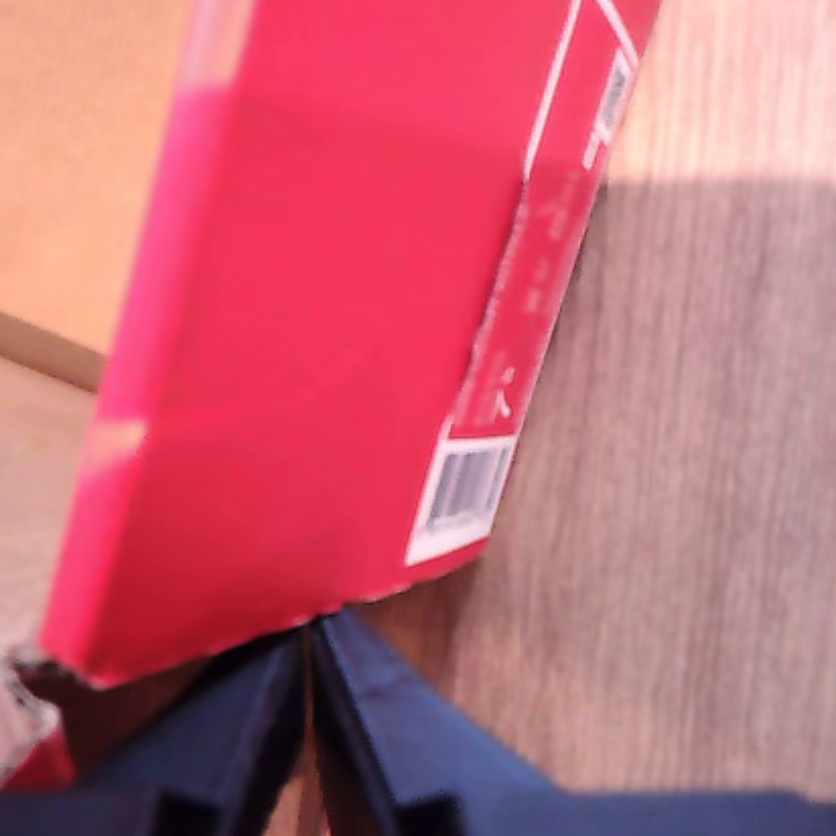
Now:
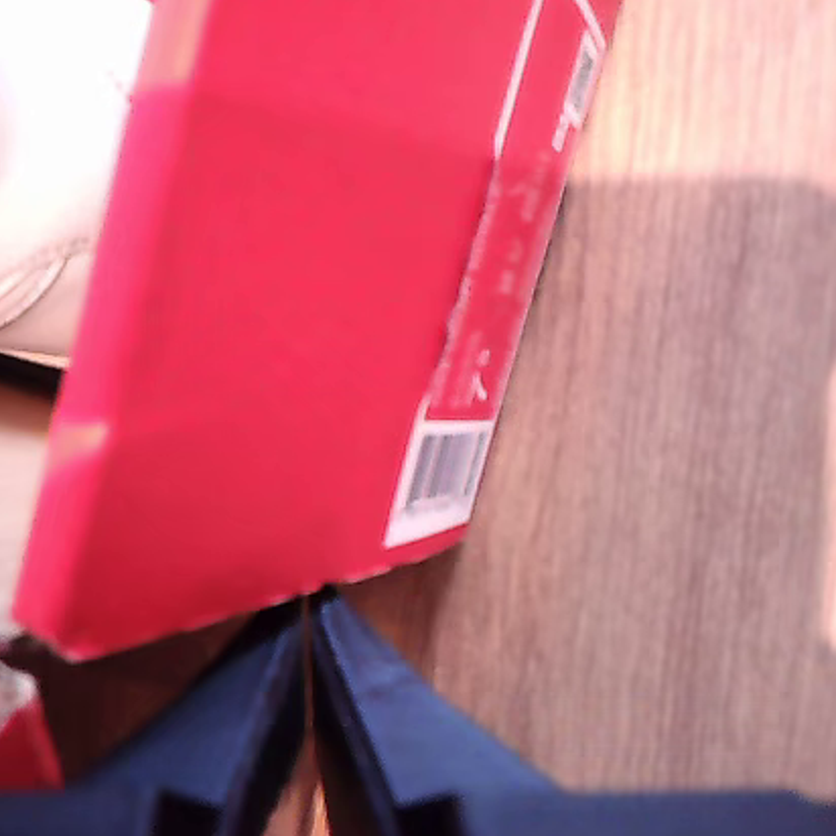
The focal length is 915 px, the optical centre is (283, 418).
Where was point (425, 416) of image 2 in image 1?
[448, 435]
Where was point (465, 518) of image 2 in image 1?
[486, 532]
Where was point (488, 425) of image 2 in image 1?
[510, 440]
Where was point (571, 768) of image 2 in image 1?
[592, 779]
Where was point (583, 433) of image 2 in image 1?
[602, 444]
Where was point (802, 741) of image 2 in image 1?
[825, 754]
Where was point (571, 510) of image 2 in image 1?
[590, 521]
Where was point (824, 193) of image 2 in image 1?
out of view
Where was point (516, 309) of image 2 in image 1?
[541, 326]
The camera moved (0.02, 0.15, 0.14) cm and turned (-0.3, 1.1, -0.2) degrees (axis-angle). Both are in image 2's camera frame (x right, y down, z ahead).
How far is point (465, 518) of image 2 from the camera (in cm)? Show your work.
Same point in image 1: (486, 532)
Lens distortion: small
With the camera's turn undone = (486, 532) rotated by (0.3, -1.1, 0.2) degrees = (467, 527)
Parallax in y = 527 - 518 = 9 px, too small to triangulate
Depth ≈ 17.1 cm
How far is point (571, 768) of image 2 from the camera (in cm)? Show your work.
Same point in image 1: (592, 779)
Lens distortion: small
With the camera's turn undone = (592, 779) rotated by (0.3, -1.1, 0.2) degrees = (571, 772)
Parallax in y = 772 - 768 = 4 px, too small to triangulate
Depth ≈ 16.9 cm
